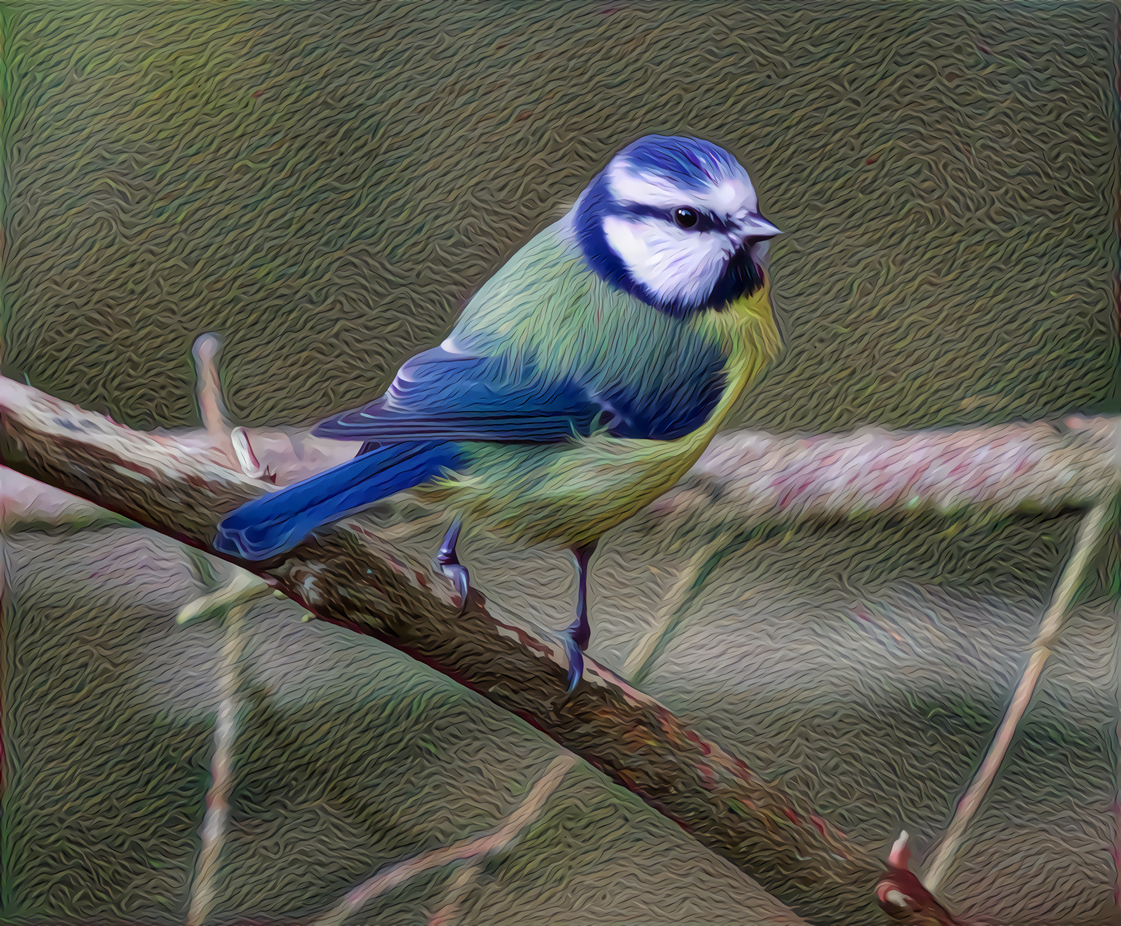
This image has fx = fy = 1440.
Hey, how wide's the bird at (564, 377)?
4.5 centimetres
The bird at (564, 377) — real length?
10.5 centimetres
Give me the depth of the thin twig at (1024, 690).
26.0 centimetres
